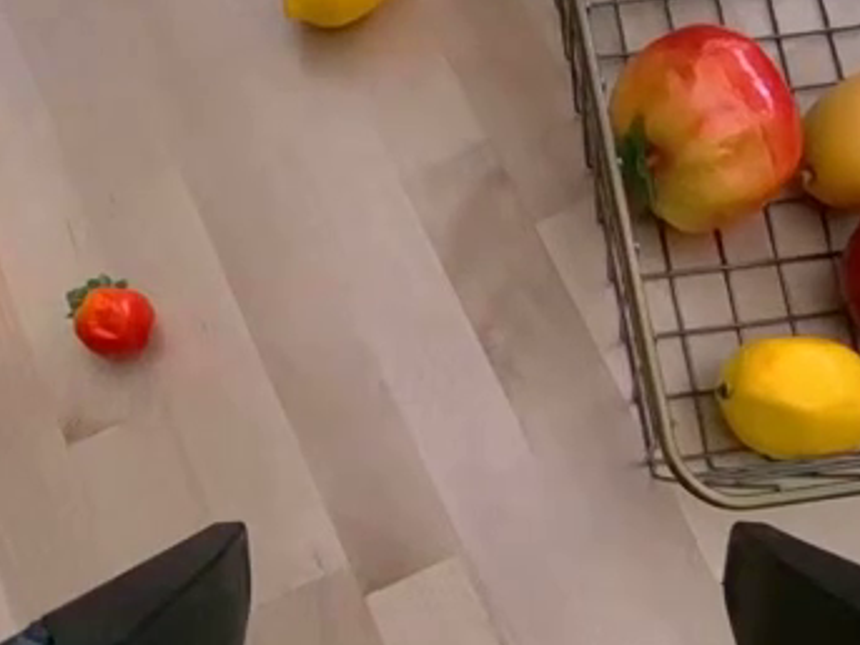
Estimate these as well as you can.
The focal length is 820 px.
1. A gripper heading camera-left to come level with the red-yellow apple-like fruit @ (705, 129) halts here. Which error is this, overshot or stopped short?
Overshot
2. If a marble started at the lemon and rolled straight toward the left edge of the photo, would it cross the photo's centre line?
Yes
3. Would a person facing the camera need to reach to their left to get the red-yellow apple-like fruit @ (705, 129)?
Yes
4. If y counts upward from the bottom of the image, does max(y of the lemon, y of the red-yellow apple-like fruit @ (705, 129)) equal the y of the lemon?
No
5. If someone wants the gripper to touch the lemon, which way, right or left, should they move it in the camera's view?
Right
